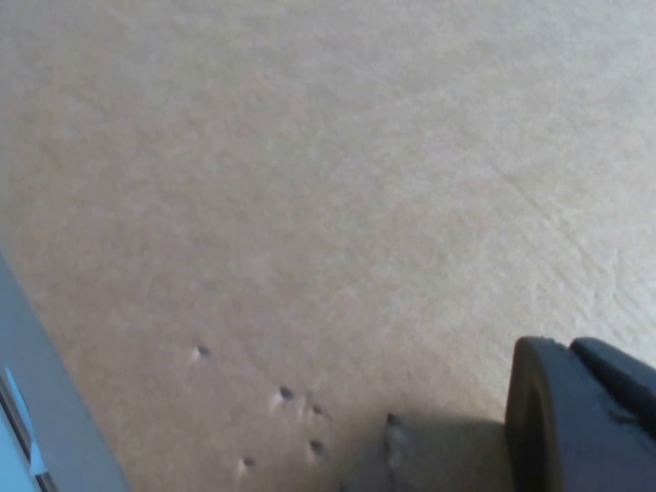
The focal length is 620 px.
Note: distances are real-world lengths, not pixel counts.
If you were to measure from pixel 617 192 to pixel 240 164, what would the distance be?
0.356 ft

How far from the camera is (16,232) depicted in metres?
0.124

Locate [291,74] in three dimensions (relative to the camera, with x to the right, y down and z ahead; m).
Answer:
(-0.008, -0.050, 0.173)

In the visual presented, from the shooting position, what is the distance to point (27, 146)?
0.451 ft

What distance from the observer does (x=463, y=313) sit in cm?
13.9

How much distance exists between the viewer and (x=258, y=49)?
17.6 centimetres

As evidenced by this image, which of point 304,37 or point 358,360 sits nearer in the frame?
point 358,360

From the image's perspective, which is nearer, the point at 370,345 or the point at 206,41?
the point at 370,345

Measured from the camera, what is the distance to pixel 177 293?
0.408 ft

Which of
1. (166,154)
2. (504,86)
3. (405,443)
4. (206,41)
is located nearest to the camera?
(405,443)

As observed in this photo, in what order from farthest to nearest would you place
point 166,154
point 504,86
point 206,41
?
point 504,86 > point 206,41 > point 166,154

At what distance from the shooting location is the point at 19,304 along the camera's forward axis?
123 mm

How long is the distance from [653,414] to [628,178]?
115 millimetres

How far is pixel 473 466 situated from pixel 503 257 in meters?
0.054

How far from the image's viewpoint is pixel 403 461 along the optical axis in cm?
11.6

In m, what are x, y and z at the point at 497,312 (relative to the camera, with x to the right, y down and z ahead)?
(0.040, 0.013, 0.142)

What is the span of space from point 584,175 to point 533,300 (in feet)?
0.176

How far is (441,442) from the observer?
4.71 inches

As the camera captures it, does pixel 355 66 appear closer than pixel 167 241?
No

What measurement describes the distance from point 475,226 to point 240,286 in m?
0.063

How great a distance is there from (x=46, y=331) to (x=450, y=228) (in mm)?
94

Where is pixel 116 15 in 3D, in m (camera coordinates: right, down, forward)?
(-0.056, -0.065, 0.171)

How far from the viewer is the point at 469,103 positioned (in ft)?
0.612
